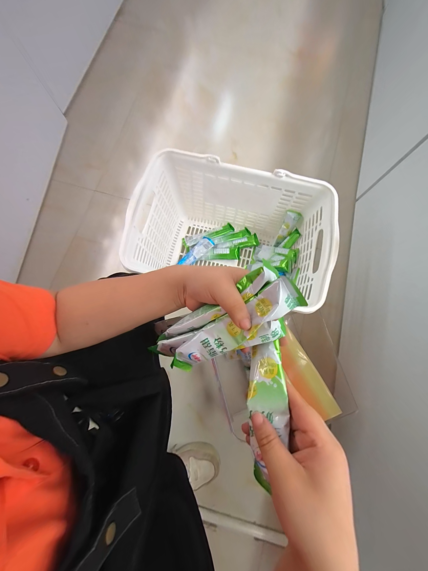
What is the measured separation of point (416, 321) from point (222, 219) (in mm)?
534

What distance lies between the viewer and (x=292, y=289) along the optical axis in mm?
198

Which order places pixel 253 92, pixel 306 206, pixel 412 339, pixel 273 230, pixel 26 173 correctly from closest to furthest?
pixel 412 339, pixel 306 206, pixel 273 230, pixel 26 173, pixel 253 92

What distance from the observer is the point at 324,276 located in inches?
16.66

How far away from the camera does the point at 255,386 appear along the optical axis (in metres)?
0.21

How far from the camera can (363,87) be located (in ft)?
2.46

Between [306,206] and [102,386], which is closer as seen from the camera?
[102,386]

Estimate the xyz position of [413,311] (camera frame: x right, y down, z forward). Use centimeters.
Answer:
(42.4, 5.4, 43.5)

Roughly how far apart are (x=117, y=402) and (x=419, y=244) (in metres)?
0.69

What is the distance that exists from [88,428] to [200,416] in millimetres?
363

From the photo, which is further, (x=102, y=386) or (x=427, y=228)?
(x=427, y=228)

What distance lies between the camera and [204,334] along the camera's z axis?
0.23 metres

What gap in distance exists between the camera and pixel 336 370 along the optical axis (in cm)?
57.4

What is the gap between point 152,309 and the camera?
10.13 inches

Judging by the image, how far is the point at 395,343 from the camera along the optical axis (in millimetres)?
447

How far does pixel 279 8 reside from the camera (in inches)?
36.39

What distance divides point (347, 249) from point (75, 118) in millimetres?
1110

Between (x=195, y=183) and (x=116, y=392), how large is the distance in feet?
1.66

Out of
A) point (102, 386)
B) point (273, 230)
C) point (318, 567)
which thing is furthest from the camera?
point (273, 230)

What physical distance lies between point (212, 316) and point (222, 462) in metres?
0.54

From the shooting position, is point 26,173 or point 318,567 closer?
point 318,567

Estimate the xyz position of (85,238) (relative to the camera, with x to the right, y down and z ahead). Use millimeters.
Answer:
(-428, -157, 680)

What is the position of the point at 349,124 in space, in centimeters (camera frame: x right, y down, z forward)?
(50.3, -59.8, 76.2)
